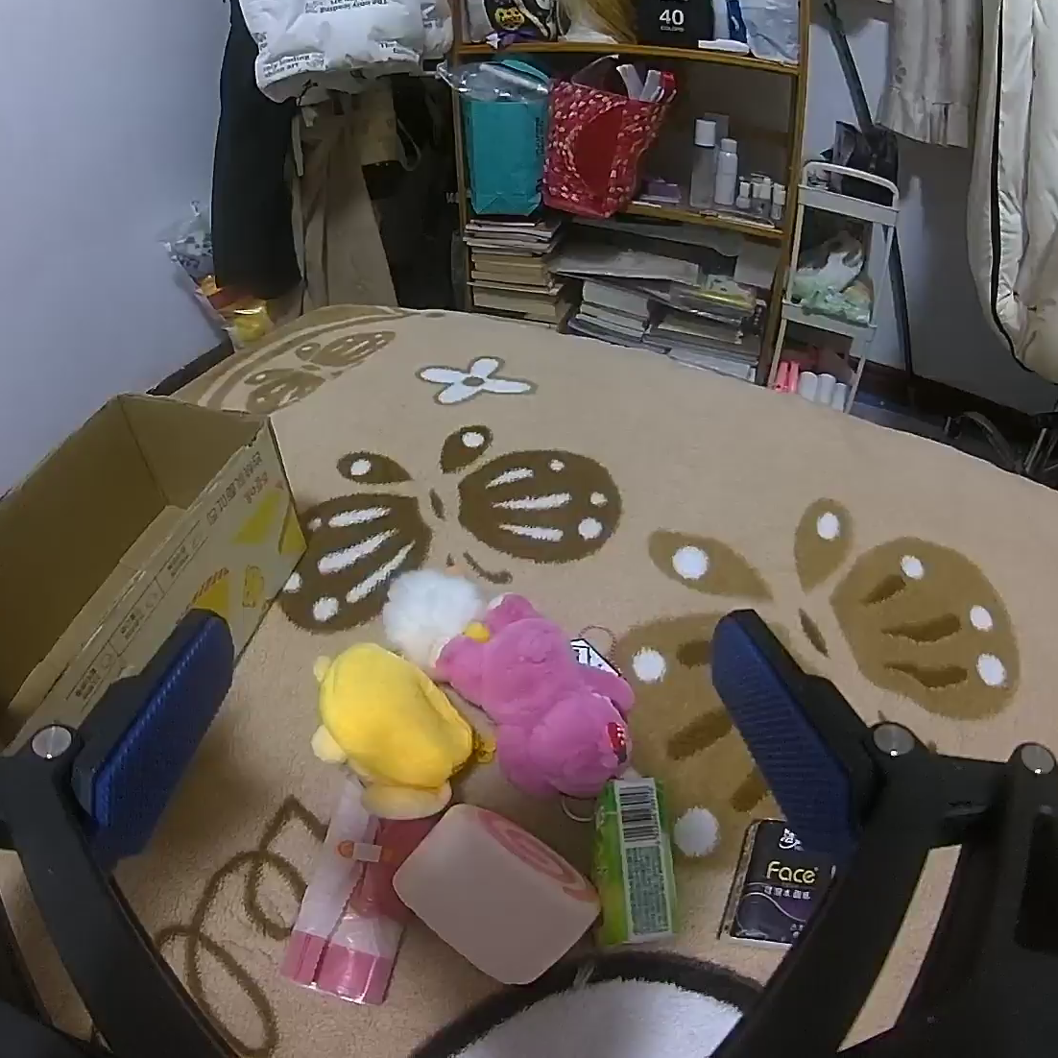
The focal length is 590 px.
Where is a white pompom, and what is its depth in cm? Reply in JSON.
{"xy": [428, 609], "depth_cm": 30.9}
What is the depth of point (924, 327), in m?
1.098
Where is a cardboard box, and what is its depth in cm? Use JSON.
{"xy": [162, 509], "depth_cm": 42.8}
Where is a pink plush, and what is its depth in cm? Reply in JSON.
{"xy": [562, 734], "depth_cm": 25.0}
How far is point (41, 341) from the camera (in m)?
1.008
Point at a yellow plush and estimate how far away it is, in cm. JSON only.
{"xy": [386, 722], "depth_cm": 23.3}
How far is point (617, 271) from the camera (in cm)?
117.1
